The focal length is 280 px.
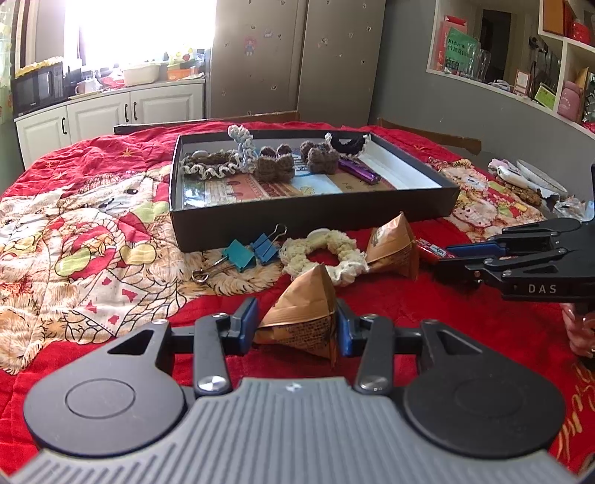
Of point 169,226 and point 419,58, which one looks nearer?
point 169,226

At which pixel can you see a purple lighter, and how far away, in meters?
(359, 171), 0.355 meters

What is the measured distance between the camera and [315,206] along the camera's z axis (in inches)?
9.17

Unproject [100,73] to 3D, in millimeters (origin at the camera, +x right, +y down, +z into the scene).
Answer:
(-1292, -1087, 1263)

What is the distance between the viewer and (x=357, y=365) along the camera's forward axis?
148mm

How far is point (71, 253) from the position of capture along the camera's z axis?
191 mm

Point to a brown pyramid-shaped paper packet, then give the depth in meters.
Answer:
(303, 313), 0.132 meters

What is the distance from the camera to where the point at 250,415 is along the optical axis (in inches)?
1.83

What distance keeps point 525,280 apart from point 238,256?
8.20 inches

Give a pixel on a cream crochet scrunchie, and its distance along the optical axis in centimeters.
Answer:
(322, 253), 22.7 centimeters

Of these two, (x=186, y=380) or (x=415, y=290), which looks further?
(x=415, y=290)

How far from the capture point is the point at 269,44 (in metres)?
1.087

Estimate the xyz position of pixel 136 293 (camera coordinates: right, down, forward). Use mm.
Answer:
(-113, 41, 172)

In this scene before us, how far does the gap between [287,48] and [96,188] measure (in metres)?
1.218

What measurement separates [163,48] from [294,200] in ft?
6.638

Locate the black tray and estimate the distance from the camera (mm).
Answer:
[309,220], 239 mm

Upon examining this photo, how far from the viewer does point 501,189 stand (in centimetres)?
43.1

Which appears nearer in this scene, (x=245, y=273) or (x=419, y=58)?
(x=245, y=273)

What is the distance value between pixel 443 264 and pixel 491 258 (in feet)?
0.142

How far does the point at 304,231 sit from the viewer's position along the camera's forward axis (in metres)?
0.244

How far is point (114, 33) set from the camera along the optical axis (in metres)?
1.265
